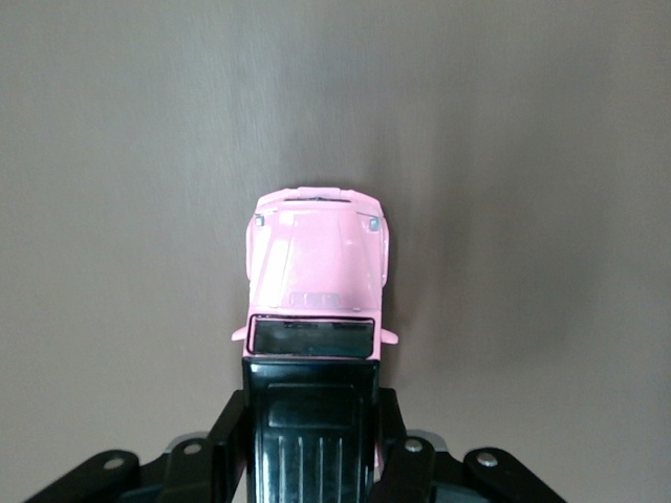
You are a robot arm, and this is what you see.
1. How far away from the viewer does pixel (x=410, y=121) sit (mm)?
155 mm.
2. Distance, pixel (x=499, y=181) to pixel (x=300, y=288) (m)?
0.089 m.
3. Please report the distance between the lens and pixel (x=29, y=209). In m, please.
0.166 m.
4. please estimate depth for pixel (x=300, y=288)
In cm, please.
13.2 cm.
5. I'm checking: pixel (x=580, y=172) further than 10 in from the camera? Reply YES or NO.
NO.
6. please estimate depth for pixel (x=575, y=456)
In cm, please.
18.0 cm.
